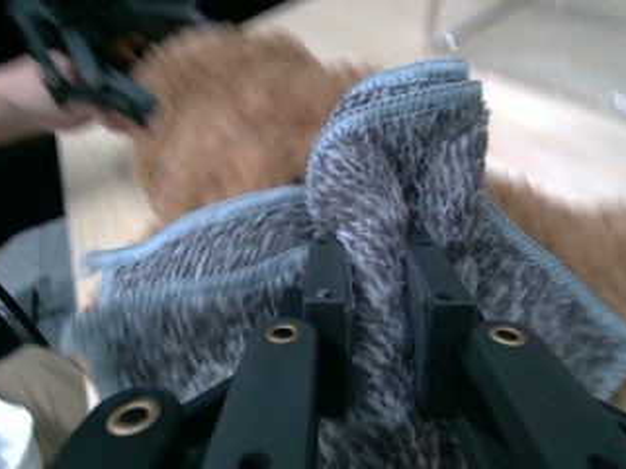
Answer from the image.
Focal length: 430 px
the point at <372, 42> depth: 17.2in.
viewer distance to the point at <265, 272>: 4.7in.
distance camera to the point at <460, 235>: 4.4in.
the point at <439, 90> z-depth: 4.3in.
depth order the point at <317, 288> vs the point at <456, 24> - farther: The point at <456, 24>.
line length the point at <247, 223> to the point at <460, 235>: 2.5in.
